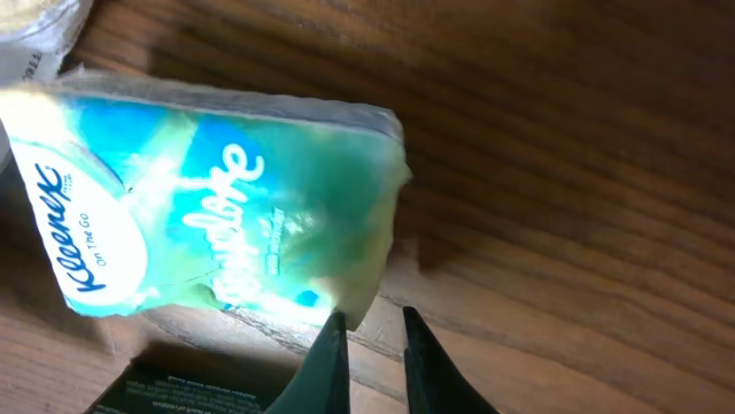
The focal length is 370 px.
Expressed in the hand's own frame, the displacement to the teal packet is 3.2 cm to the left, 4.0 cm up and 0.2 cm forward.
